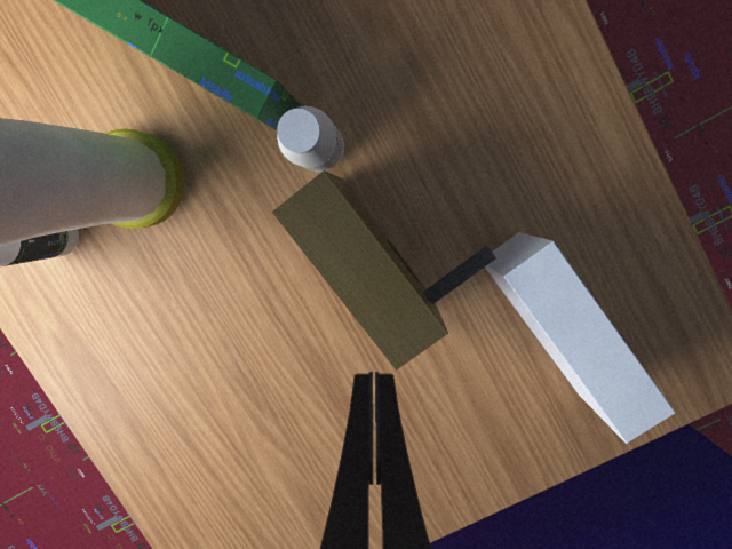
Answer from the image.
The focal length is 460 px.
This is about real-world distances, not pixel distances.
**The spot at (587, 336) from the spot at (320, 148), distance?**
approximately 246 millimetres

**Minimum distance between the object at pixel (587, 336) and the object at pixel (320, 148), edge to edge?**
approximately 161 millimetres

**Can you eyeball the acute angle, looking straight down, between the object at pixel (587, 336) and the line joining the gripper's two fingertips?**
approximately 53 deg

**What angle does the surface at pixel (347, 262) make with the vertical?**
approximately 90 deg

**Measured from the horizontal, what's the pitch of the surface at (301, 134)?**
approximately 0 deg

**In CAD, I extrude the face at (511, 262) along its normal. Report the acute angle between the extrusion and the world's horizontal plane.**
approximately 0 deg

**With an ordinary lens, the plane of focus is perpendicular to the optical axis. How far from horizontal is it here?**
approximately 10 deg

